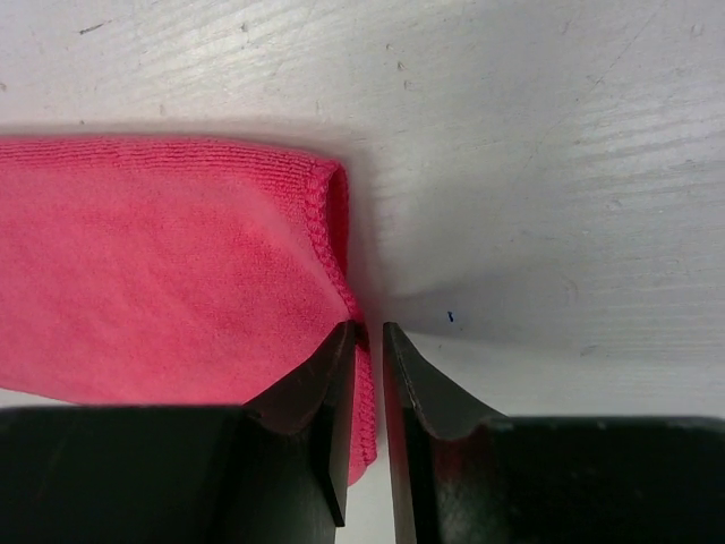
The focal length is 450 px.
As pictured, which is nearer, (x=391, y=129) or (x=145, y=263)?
(x=391, y=129)

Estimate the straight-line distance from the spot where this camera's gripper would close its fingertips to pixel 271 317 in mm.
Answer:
40

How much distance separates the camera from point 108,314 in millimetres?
195

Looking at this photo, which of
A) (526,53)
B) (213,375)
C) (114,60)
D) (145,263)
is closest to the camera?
(526,53)

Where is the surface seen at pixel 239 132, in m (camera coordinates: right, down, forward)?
(-0.040, -0.045, 0.135)

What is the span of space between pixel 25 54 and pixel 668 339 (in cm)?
21.9

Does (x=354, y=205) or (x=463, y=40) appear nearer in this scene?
(x=463, y=40)

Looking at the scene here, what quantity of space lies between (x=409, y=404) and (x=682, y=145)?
0.293 feet

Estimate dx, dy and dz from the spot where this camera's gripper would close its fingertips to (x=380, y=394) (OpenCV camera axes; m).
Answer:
(0.005, 0.028, 0.026)

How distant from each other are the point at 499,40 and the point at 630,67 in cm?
3.0

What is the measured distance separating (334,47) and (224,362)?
0.426 ft

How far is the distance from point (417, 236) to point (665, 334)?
0.256 feet

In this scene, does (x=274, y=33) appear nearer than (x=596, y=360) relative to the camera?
Yes

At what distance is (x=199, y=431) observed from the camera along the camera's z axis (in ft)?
0.108

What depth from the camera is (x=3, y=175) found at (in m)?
0.166

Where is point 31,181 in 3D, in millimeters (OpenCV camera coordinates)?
(-127, -36, 164)

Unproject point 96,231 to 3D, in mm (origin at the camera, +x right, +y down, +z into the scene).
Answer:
(-106, -18, 170)

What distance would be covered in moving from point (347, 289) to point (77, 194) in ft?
0.354

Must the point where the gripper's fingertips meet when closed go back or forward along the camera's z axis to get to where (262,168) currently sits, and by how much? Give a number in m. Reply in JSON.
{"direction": "back", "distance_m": 0.020}

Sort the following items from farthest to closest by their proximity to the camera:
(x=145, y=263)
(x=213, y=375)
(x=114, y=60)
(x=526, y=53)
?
(x=213, y=375)
(x=145, y=263)
(x=114, y=60)
(x=526, y=53)

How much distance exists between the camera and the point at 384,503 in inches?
8.29

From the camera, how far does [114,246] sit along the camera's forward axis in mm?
171

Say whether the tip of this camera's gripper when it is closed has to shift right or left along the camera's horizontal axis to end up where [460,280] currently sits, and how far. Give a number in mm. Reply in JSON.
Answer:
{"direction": "right", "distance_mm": 29}

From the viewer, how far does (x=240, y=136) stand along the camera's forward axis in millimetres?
136

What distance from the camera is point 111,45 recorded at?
13.3 cm

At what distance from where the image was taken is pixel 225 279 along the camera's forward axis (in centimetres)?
16.3

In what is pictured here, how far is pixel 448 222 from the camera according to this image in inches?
5.15
